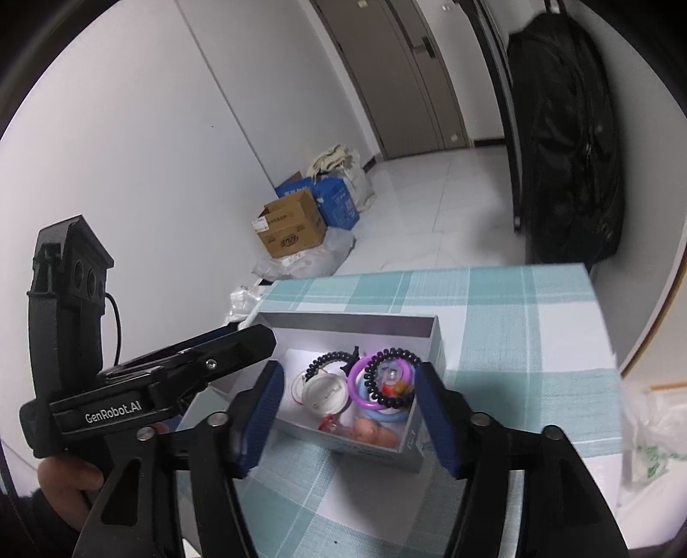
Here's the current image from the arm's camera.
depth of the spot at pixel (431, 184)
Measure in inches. 61.3
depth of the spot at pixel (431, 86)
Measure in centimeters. 161.3
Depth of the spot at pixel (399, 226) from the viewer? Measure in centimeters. 128.3
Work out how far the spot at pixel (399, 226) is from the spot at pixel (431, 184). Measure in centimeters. 54.8
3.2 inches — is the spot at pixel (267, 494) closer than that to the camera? no
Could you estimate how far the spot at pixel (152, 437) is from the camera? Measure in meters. 0.057
